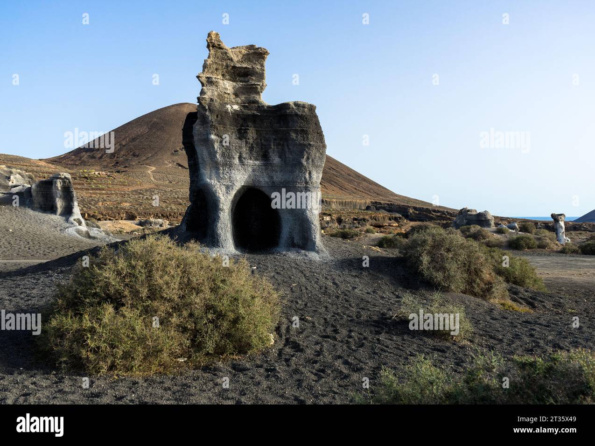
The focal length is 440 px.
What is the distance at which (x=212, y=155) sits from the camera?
1111cm

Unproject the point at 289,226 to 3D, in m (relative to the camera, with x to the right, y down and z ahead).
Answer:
(-0.23, 0.10, 12.10)

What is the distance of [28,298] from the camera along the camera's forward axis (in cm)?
854

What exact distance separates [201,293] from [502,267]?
405 inches

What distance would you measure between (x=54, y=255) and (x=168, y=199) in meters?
30.3

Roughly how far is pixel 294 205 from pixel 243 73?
402cm

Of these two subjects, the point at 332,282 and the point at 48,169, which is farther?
the point at 48,169

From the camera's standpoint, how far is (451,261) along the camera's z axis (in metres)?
10.9

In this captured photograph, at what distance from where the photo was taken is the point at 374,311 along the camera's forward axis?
8911 mm

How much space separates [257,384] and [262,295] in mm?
1947

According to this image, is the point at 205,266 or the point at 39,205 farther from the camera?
the point at 39,205

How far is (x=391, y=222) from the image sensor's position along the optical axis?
4431 centimetres

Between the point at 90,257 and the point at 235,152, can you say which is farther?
the point at 235,152

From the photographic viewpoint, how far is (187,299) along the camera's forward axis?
6.07 m

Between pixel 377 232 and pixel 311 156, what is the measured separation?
2304 cm

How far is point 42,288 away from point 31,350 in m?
4.00

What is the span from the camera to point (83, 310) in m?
5.72

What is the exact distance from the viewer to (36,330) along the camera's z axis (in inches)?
249

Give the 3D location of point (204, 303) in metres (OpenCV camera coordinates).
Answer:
(-1.31, 1.14, 6.22)

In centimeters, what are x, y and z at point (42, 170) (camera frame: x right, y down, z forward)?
(-3051, -622, 5276)

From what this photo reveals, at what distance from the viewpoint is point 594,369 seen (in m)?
3.56
